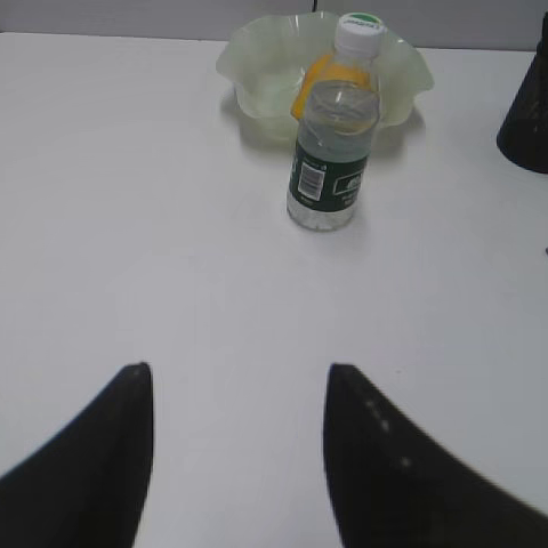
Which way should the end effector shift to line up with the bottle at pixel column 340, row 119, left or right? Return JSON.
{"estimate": "right"}
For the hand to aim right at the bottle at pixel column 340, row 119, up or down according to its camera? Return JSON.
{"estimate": "up"}
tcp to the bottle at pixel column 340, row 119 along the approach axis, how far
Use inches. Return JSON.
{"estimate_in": 12.2}
